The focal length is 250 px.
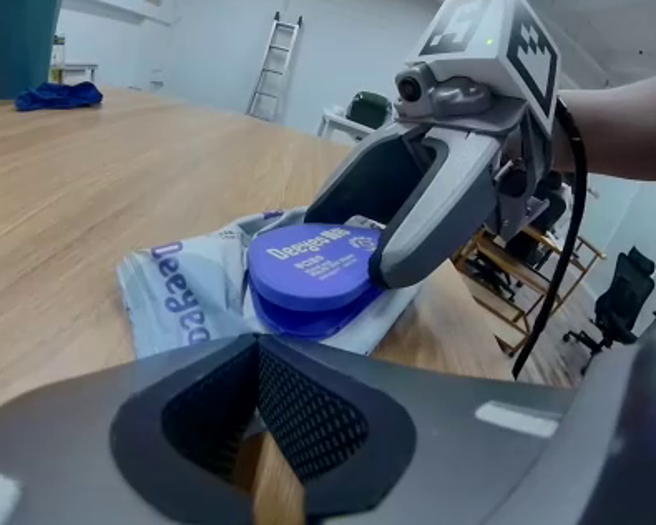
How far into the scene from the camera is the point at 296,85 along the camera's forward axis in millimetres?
3155

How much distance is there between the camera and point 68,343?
2.88 inches

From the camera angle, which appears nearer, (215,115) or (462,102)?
(462,102)

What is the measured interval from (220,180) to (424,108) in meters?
0.207

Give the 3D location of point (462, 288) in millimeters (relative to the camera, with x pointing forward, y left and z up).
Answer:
(263, -139, -29)

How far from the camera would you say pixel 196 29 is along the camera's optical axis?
241.2 centimetres

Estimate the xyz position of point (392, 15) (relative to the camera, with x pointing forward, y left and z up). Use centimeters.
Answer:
(266.4, -121.6, 342.3)

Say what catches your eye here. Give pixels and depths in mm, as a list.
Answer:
- pack (181, 293): 105 mm

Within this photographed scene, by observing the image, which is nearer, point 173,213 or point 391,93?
point 173,213

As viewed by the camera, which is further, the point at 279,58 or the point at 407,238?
the point at 279,58

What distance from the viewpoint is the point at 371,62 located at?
3057mm

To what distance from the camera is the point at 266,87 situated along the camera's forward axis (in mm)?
3086

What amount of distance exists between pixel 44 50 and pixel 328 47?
3.824m

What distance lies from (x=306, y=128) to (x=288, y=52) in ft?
3.925

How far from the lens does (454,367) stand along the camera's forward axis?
172 mm

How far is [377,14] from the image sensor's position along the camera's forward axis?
8.658 feet

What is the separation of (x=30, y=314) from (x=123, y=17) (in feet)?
13.041

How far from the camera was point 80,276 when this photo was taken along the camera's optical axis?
9.5 cm
